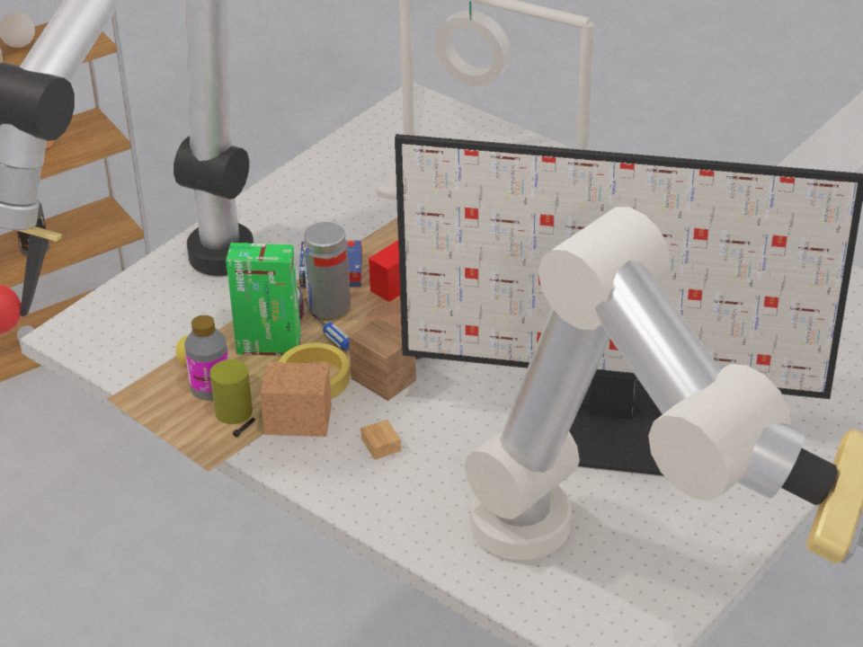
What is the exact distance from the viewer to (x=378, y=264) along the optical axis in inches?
98.66

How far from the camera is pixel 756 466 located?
1673 millimetres

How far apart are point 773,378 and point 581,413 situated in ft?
0.843

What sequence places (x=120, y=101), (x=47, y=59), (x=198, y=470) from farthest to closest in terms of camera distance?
(x=120, y=101), (x=198, y=470), (x=47, y=59)

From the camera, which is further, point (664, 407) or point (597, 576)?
point (597, 576)

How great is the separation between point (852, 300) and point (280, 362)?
81.3 centimetres

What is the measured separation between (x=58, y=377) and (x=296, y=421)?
1.512 m

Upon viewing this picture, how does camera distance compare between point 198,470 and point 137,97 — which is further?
point 137,97

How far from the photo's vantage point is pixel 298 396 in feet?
7.477

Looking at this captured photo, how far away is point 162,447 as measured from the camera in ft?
11.589

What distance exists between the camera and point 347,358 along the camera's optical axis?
2403 mm

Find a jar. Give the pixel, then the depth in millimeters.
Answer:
(326, 270), 2445 millimeters

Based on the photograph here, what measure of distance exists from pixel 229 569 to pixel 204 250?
35.13 inches

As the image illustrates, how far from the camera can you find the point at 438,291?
223.4cm

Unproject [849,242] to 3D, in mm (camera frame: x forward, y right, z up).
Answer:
(2080, 483, 94)

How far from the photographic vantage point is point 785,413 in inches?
66.70

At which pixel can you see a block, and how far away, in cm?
[380,439], 228.5 cm

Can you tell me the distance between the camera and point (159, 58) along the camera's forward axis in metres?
4.672

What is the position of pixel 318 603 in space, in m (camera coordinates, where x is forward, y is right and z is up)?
(3.210, -0.201, -0.499)
